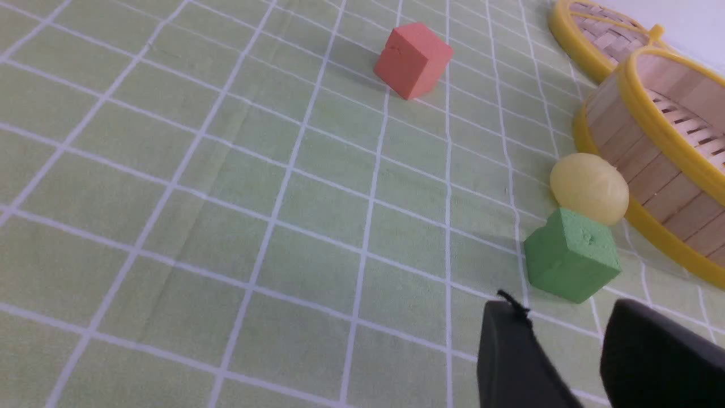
> distance from camera to pixel (216, 98)? Roughly is fine.
11in
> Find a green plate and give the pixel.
can't see any green plate
> Estimate how far pixel (453, 298) lies from pixel (579, 23) in the physical scene. Roughly is fine.
18in
